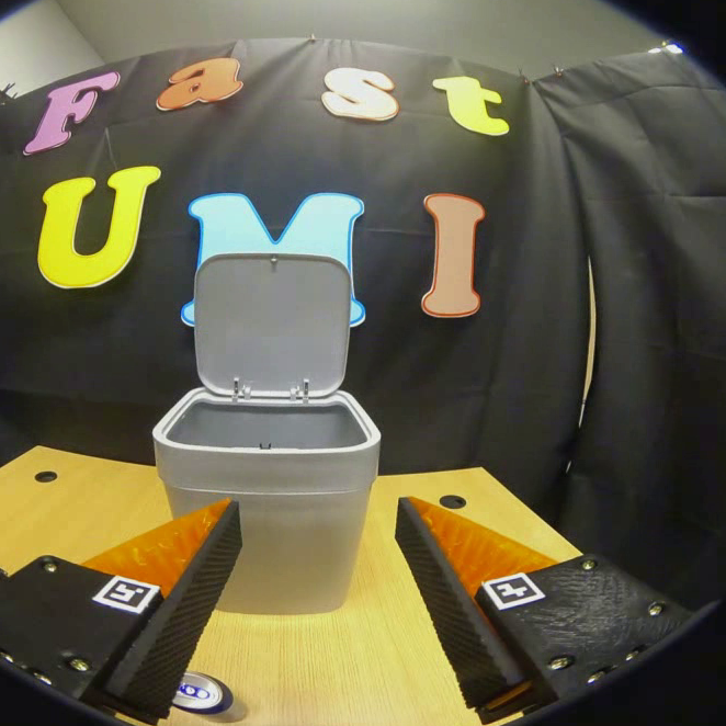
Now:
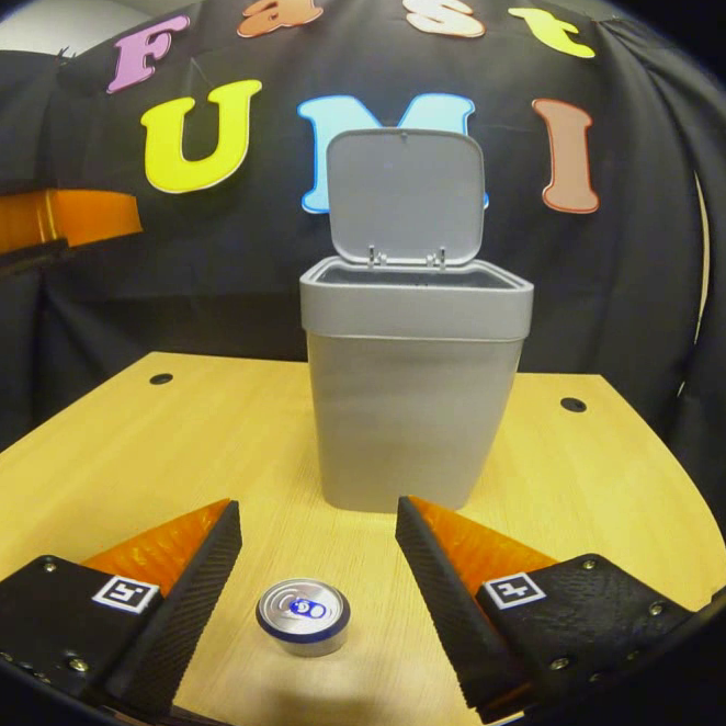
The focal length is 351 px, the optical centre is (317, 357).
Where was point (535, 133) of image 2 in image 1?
[422, 235]
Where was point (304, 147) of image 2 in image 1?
[190, 250]
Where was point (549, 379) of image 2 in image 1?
[430, 478]
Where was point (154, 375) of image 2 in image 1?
[38, 472]
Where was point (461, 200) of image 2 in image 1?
[327, 330]
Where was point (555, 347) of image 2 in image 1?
[437, 446]
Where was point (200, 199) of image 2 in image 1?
[87, 295]
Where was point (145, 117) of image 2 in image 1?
[47, 194]
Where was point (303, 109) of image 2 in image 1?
[194, 206]
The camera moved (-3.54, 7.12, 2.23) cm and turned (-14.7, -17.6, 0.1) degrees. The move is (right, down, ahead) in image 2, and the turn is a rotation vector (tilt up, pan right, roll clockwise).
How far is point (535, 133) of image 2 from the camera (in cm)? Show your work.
In image 1: (422, 235)
Lens distortion: too large to triangulate
Estimated depth ≈ 44.1 cm
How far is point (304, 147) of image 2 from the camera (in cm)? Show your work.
In image 1: (190, 250)
Lens distortion: too large to triangulate
Estimated depth ≈ 56.4 cm
